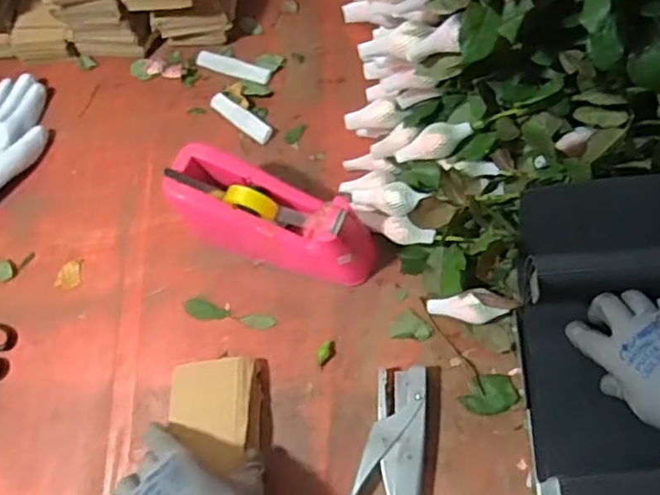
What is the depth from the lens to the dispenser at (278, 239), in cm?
65.4
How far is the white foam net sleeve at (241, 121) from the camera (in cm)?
76.5
